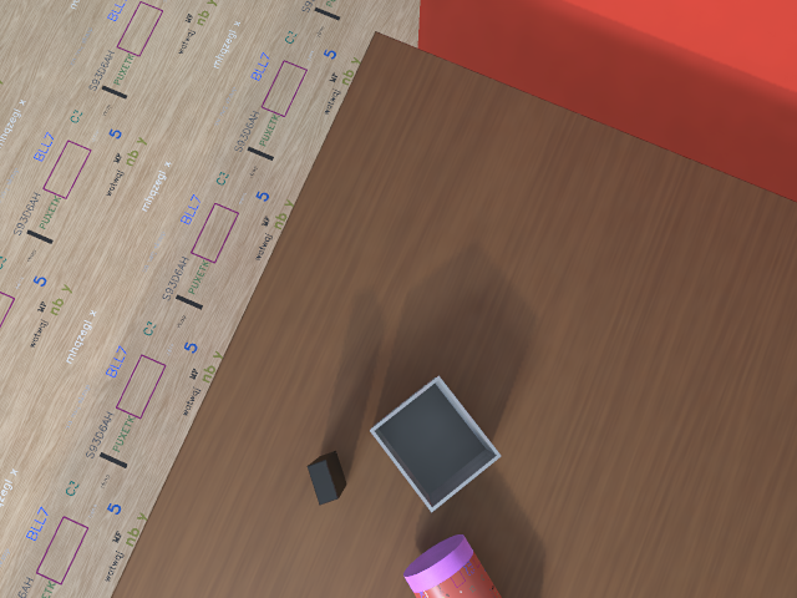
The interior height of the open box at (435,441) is 71 mm.
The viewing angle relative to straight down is 8°.
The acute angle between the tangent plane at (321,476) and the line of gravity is 89°.
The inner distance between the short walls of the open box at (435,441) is 78 mm.
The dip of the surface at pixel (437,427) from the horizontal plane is 0°.
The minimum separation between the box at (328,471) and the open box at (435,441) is 41 mm.
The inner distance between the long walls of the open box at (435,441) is 68 mm.
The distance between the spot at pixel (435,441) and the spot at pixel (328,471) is 127 mm.
